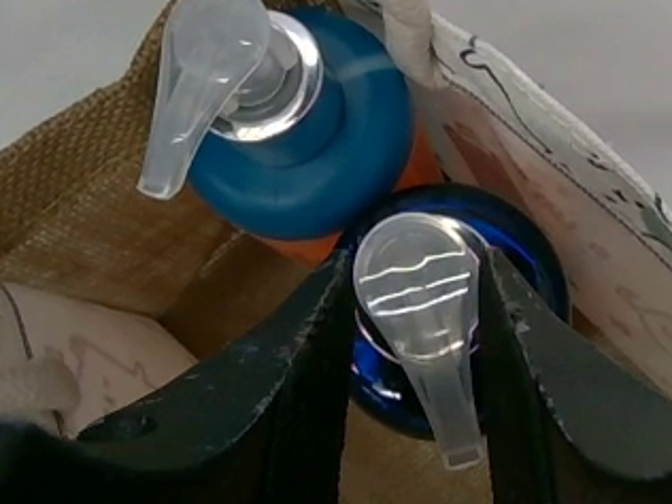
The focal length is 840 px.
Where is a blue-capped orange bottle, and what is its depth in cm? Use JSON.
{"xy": [286, 109], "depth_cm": 16.4}
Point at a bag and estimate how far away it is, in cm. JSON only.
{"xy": [47, 215], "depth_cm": 19.7}
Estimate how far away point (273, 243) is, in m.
0.20
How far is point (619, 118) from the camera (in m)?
0.32
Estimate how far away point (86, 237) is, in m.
0.21
